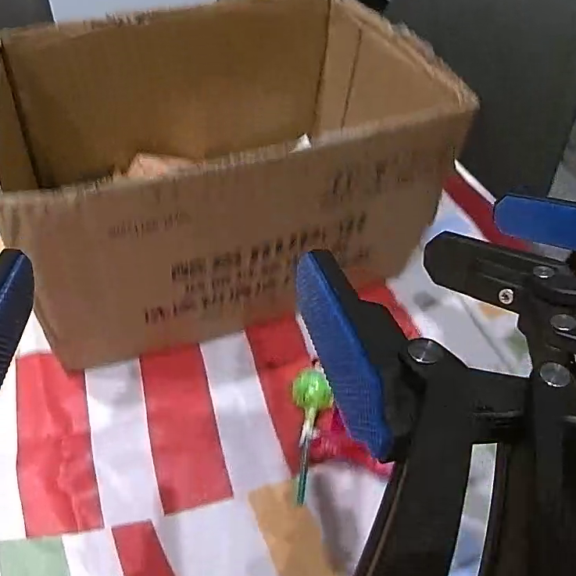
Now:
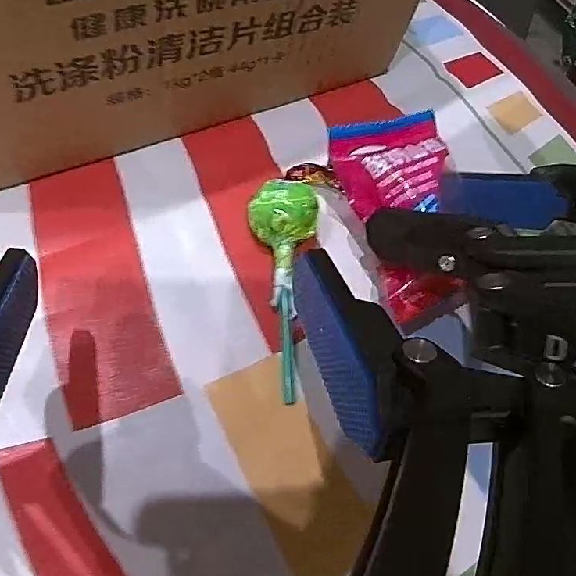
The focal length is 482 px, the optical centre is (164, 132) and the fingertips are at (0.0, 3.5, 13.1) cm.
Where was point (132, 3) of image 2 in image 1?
[223, 275]
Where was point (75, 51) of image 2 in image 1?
[185, 298]
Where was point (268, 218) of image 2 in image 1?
[302, 393]
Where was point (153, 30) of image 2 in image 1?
[234, 285]
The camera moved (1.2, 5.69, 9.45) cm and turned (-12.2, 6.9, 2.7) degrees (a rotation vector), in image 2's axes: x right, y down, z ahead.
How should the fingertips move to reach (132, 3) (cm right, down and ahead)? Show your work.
Same point in image 1: (223, 275)
Lens distortion: small
With the camera's turn undone = (223, 275) rotated by (12.2, -6.9, -2.7) degrees = (167, 166)
Disparity in y = 166 - 3 = 163 px
Pixels from centre = 166 - 132 = 34 px
Depth = (focal length · move down - pixels from centre · move ahead) / disparity = (482 · 5.69 - 34 · 9.45) / 163 = (2742.58 - 321.3) / 163 = 2421.28 / 163 = 14.9 cm
Right of the camera = (x - centre x) · depth / focal length = (132 - 164) · 14.9 / 482 = -1.0 cm
Down from the camera = (y - centre y) · depth / focal length = (3 - 132) · 14.9 / 482 = -4.0 cm
Offset = (right, down, depth) - fingertips = (-1.0, -4.0, 14.9) - (0.0, 3.5, 13.1) = (-1.0, -7.5, 1.8) cm
Would the fingertips close on that exact spot? no
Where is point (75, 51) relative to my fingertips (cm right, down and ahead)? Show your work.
Same point in image 1: (185, 298)
Lens distortion: too large to triangulate
Depth by eye ≈ 14.6 cm
Right of the camera = (x - centre x) · depth / focal length = (75 - 164) · 14.6 / 482 = -2.7 cm
Down from the camera = (y - centre y) · depth / focal length = (51 - 132) · 14.6 / 482 = -2.5 cm
Offset = (right, down, depth) - fingertips = (-2.7, -2.5, 14.6) - (0.0, 3.5, 13.1) = (-2.7, -6.0, 1.5) cm
Would the fingertips close on that exact spot? no
